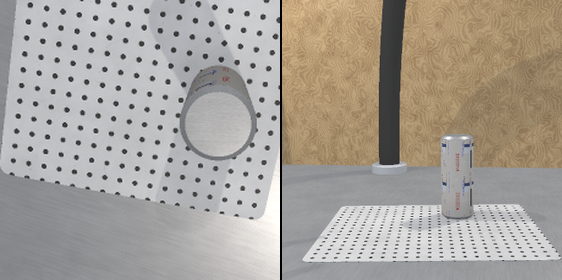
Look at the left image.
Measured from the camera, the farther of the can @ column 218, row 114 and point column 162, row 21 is point column 162, row 21.
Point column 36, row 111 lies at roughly 50.1 cm from the camera.
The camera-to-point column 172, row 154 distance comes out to 49.1 cm.
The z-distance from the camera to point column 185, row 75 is 47.1 cm.
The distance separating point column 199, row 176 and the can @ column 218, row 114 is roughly 16.2 cm.
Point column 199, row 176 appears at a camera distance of 49.3 cm.
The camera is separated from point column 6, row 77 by 49.8 cm.
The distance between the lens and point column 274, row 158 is 47.7 cm.
